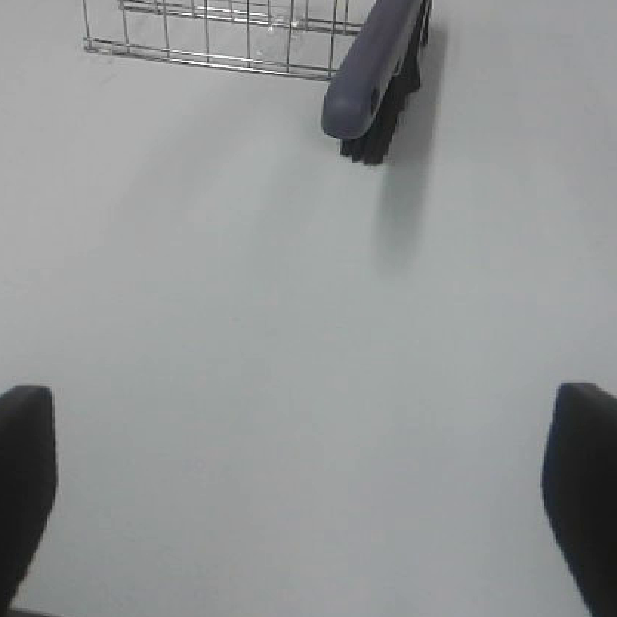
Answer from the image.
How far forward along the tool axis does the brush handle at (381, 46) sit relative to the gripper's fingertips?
Still 0.320 m.
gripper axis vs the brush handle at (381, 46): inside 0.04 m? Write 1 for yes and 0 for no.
0
